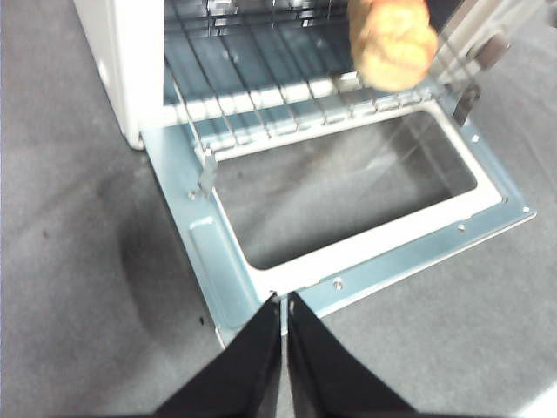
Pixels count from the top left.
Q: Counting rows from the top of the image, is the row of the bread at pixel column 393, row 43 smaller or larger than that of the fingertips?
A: smaller
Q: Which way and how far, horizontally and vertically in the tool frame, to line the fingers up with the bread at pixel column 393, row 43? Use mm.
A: 81 mm right, then 84 mm up
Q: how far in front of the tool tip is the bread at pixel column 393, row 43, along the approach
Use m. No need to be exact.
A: 0.20 m
